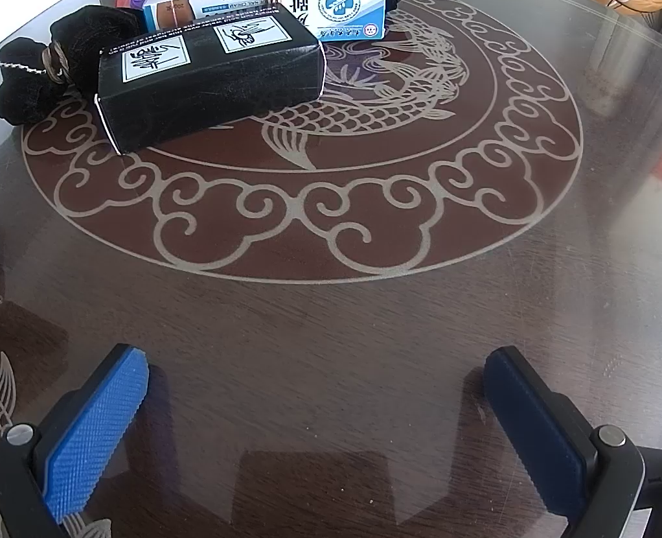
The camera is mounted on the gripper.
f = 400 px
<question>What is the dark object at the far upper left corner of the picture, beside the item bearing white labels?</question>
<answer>A black drawstring pouch</answer>
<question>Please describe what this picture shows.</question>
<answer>A gripper with two blue-padded fingers is positioned above a glossy dark table with a decorative circular design, on which several small packages and a black pouch rest.</answer>
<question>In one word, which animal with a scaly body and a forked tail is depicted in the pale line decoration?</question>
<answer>Fish</answer>
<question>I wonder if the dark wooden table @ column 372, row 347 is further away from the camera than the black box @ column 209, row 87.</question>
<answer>No</answer>
